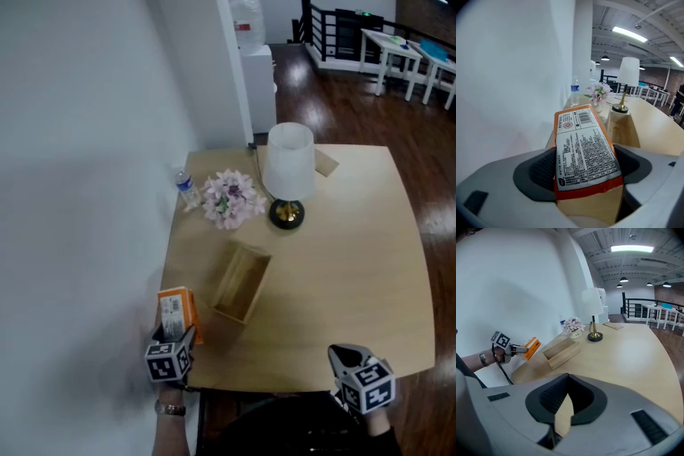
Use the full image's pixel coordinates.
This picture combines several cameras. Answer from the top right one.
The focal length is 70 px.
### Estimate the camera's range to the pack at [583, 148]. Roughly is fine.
8 centimetres.

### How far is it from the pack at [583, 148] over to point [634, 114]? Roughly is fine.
57 centimetres.

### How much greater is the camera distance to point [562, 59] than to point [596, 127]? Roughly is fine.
33 centimetres.

